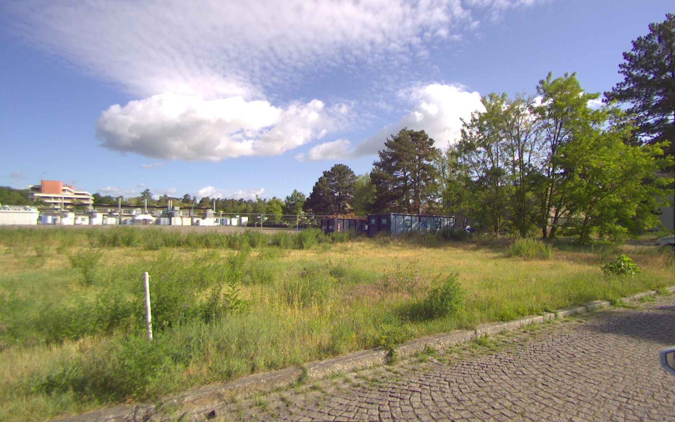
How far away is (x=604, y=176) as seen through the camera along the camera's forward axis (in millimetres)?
18370

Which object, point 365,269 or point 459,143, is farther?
point 459,143

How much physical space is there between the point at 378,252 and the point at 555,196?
44.7 ft

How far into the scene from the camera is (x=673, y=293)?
25.9ft

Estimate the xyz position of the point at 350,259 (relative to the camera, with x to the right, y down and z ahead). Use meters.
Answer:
(0.35, 1.46, 11.45)

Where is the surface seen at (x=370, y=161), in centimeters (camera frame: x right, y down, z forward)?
(578, -944, 6528)

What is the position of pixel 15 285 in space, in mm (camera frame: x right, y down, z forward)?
(-6420, 1368, 6859)

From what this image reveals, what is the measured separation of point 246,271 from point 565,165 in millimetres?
20163

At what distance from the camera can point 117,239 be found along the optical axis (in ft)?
49.0

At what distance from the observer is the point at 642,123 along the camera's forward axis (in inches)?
1233

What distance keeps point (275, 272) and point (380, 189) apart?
178ft

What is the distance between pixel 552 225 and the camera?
20.9 m

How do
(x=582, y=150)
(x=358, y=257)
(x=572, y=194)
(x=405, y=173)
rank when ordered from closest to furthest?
(x=358, y=257)
(x=572, y=194)
(x=582, y=150)
(x=405, y=173)

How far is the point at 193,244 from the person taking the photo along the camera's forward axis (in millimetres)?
14678

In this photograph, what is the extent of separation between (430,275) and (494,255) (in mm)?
7680

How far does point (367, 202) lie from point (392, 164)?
8.09 metres

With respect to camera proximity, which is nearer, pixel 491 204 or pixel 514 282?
pixel 514 282

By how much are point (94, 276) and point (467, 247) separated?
14221mm

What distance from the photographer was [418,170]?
6312 centimetres

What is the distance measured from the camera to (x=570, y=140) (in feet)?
66.2

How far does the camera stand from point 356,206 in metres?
78.4

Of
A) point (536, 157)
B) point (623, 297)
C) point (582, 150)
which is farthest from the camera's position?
point (536, 157)

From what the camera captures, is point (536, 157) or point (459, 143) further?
point (536, 157)
